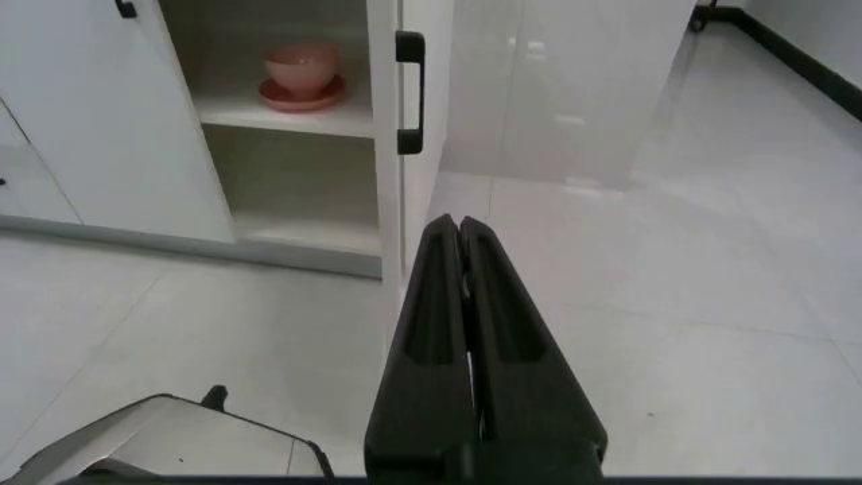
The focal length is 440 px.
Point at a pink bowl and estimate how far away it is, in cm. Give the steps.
Pixel: (303, 61)
Edge pixels: (268, 70), (336, 70)
Size in the image = 336 - 268 = 68 px
True size ≈ 12.3 cm
Distance = focal length · true size / size in the image = 440 · 12.3 / 68 = 79.6 cm
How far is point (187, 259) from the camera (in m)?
1.073
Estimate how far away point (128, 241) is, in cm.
111.6
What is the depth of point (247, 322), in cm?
94.0
